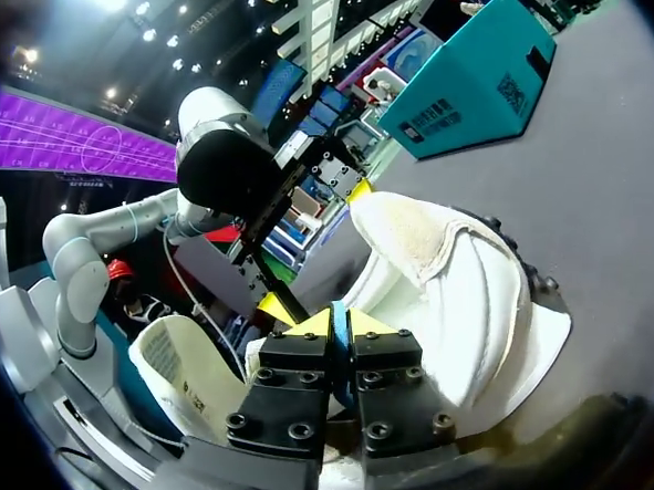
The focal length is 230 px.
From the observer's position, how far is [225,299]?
4.979 metres

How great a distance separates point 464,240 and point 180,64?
273.49 inches

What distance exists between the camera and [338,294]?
418 mm

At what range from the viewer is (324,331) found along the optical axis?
9.7 cm

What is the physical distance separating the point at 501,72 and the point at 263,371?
13.78 inches

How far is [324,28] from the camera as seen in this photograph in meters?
5.519

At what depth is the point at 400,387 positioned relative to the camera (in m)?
0.066

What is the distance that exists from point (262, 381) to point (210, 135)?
0.154 metres

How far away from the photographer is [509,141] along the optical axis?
8.09 inches

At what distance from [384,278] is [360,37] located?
9926 millimetres

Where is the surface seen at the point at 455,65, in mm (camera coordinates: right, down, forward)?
(142, -198, 175)

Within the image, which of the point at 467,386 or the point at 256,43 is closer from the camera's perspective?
the point at 467,386

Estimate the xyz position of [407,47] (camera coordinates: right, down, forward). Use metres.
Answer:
(2.596, -6.503, 5.341)

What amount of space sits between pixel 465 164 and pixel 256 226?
0.300 m

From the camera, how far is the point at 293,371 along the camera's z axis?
0.256 feet

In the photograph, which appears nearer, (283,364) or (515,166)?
(283,364)

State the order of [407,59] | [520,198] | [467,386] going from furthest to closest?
[407,59]
[520,198]
[467,386]

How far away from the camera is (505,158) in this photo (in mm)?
200

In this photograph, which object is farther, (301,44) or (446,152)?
(301,44)

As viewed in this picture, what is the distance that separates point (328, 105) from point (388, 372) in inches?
329.35

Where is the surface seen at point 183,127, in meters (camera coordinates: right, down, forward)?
(-0.204, -0.157, 0.252)

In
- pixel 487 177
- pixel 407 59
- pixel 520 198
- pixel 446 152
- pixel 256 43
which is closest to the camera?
pixel 520 198

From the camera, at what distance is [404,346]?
0.259 ft
